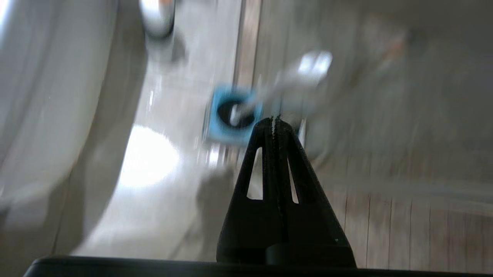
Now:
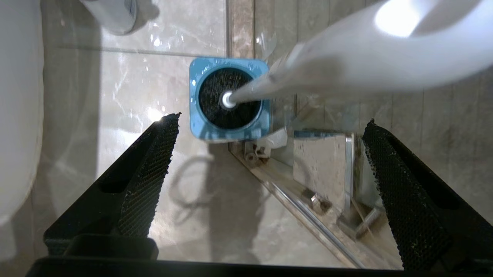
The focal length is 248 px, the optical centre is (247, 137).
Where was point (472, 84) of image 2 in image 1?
[407, 135]
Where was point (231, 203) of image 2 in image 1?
[221, 199]
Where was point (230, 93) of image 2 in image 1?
[237, 106]
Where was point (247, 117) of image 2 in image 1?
[246, 123]
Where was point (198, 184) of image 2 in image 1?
[198, 180]
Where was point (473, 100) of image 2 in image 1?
[408, 147]
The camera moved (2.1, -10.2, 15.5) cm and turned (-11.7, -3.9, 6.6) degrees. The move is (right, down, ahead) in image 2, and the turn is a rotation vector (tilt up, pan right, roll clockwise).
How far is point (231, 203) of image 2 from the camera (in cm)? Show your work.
Match in image 1: (221, 199)
Lens distortion: small
With the camera's turn undone = (221, 199) rotated by (11.7, 3.9, -6.6) degrees = (243, 149)
Disparity in y = 149 - 203 = -54 px
Pixels from centre = 149 - 137 = 12 px
Depth = (focal length × move down - pixels from centre × move ahead) / disparity = (248 × (-10.2) - 12 × 15.5) / (-54) = (-2529.6 - 186) / (-54) = -2715.6 / (-54) = 50.3 cm
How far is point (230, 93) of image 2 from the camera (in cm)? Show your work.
Match in image 1: (237, 106)
Lens distortion: small
With the camera's turn undone = (237, 106) rotated by (11.7, 3.9, -6.6) degrees = (247, 53)
Disparity in y = 53 - 93 = -40 px
Pixels from centre = 53 - 137 = -84 px
Depth = (focal length × move down - pixels from centre × move ahead) / disparity = (248 × (-10.2) - (-84) × 15.5) / (-40) = (-2529.6 - (-1302)) / (-40) = -1227.6 / (-40) = 30.7 cm
